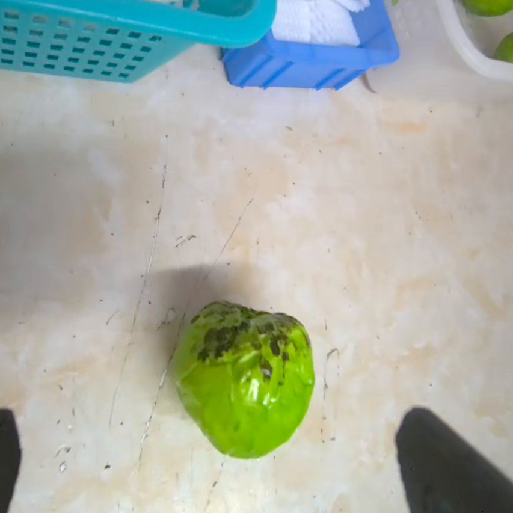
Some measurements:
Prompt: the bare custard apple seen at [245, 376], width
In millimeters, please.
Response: 69 millimeters

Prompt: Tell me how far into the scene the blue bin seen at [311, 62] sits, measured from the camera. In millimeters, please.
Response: 272 millimeters

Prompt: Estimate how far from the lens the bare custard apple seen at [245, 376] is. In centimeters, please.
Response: 18.1 centimeters

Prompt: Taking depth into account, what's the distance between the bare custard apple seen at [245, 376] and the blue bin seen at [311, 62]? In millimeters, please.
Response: 192 millimeters

